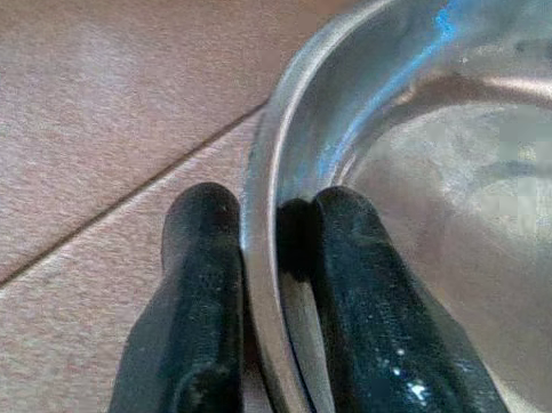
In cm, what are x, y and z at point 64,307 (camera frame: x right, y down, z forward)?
(-4.5, 2.2, 9.7)

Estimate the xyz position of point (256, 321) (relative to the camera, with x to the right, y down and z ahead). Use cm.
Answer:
(-0.3, 1.9, 7.6)

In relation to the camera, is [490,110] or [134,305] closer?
[134,305]

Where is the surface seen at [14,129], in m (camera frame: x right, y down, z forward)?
(-0.067, -0.020, 0.113)

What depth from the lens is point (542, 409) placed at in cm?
11.0

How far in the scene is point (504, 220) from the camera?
0.133 m

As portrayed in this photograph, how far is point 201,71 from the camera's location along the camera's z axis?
0.142 m

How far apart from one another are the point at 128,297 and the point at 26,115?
0.057m

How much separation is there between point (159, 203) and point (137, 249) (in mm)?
14

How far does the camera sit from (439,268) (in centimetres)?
12.3

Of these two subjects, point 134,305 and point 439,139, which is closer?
point 134,305

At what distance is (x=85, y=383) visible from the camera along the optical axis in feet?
0.297

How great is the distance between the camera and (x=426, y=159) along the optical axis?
5.45 inches

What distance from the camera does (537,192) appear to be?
0.459ft

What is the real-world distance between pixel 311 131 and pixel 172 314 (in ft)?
0.232

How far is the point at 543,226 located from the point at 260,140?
0.087m

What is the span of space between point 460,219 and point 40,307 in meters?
0.108

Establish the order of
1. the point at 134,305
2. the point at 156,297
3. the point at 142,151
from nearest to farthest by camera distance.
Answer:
the point at 156,297
the point at 134,305
the point at 142,151

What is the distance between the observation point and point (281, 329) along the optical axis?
2.96 inches

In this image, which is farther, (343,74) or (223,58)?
(223,58)

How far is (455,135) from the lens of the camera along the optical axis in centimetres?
14.5

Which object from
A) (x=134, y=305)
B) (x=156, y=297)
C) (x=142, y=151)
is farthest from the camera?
(x=142, y=151)

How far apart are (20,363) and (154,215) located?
0.142 ft
